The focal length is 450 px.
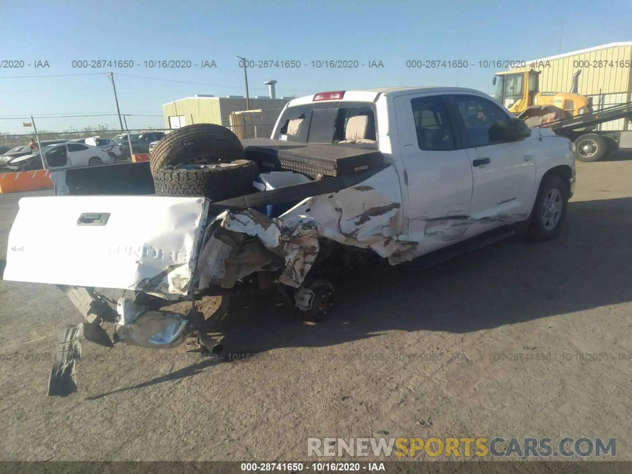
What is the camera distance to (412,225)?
4.36 m

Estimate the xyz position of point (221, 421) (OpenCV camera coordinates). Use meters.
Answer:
(-0.61, 1.19, 2.89)

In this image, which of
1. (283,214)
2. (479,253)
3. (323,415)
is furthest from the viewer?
(479,253)

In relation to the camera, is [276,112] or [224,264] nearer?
[224,264]

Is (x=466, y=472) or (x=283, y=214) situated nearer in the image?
(x=466, y=472)

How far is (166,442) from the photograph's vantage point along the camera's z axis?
272cm

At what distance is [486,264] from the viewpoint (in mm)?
5469

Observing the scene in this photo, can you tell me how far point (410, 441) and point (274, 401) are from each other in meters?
0.94

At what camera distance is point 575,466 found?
248 centimetres

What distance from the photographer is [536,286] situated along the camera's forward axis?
4.75 m

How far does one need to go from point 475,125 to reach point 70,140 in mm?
25946

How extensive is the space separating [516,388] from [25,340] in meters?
4.13

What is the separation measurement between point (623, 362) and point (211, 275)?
313 cm

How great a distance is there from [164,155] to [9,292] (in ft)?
9.02

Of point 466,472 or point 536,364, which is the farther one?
point 536,364

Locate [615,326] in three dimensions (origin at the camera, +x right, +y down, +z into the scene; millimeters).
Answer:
(2591, 775, 3881)

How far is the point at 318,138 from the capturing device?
16.7 ft

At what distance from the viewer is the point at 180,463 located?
2.56 m

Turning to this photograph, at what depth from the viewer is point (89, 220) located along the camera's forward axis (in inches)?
128

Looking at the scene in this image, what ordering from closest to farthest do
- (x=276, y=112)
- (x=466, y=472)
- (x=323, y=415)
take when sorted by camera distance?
(x=466, y=472) < (x=323, y=415) < (x=276, y=112)

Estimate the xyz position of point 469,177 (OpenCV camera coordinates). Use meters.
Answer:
(1.63, -0.62, 4.75)

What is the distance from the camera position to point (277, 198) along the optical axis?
11.2ft

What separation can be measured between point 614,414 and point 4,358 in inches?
180
